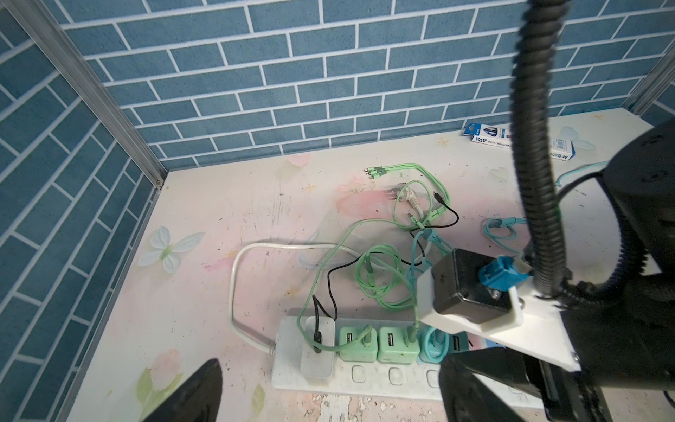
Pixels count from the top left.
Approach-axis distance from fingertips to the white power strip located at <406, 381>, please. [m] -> It's 0.103 meters.
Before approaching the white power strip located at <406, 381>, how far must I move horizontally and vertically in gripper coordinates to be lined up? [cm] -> It's 9.0 centimeters to the right and 17.1 centimeters down.
